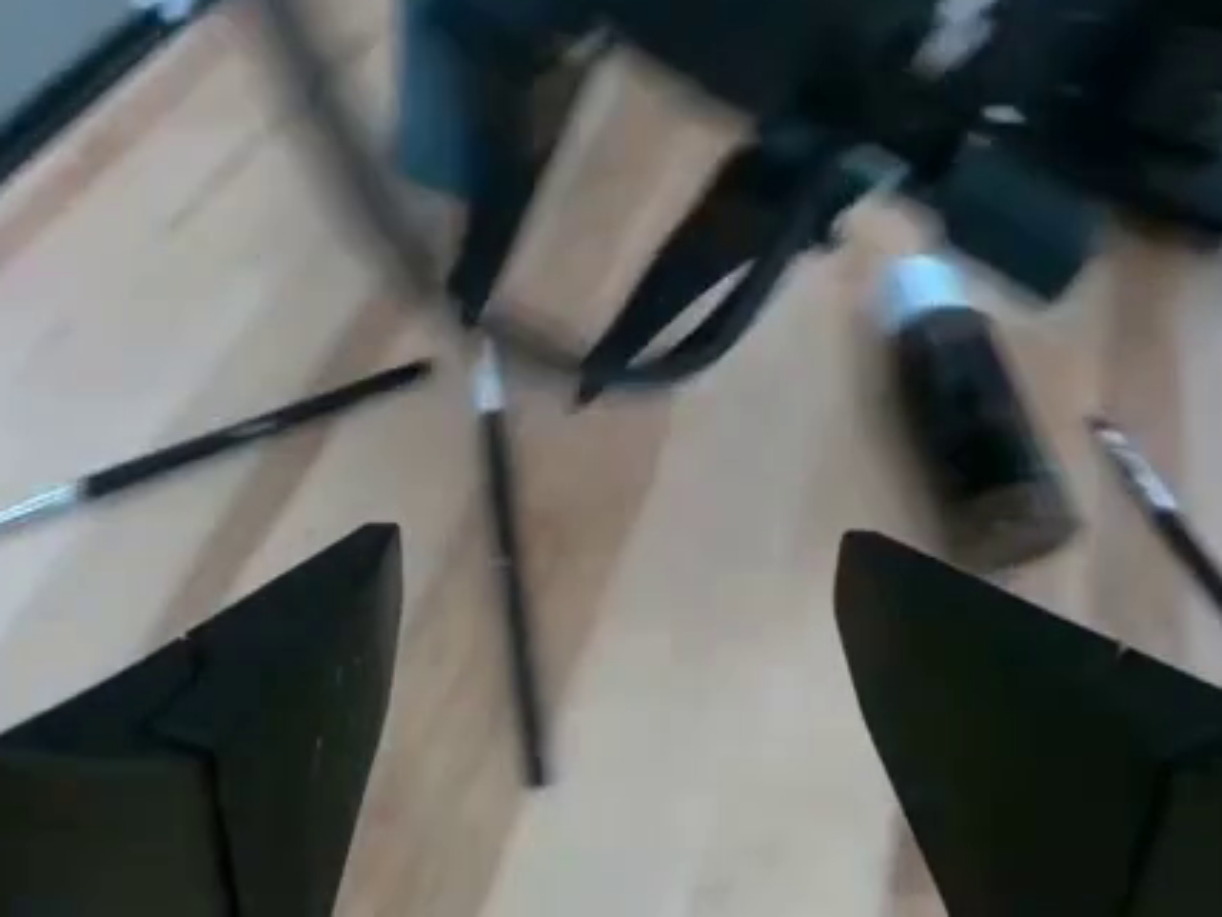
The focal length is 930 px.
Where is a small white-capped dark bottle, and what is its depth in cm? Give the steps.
Pixel: (963, 418)
Opposite edges: (915, 256), (1021, 561)
Apparent size = sqrt((1021 - 915)^2 + (561 - 256)^2) = 323 px
Real size ≈ 10.2 cm
Distance from the camera = focal length * real size / apparent size = 930 * 10.2 / 323 = 29.4 cm
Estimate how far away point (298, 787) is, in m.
0.074
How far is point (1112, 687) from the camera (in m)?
0.068
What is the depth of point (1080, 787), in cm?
6.6
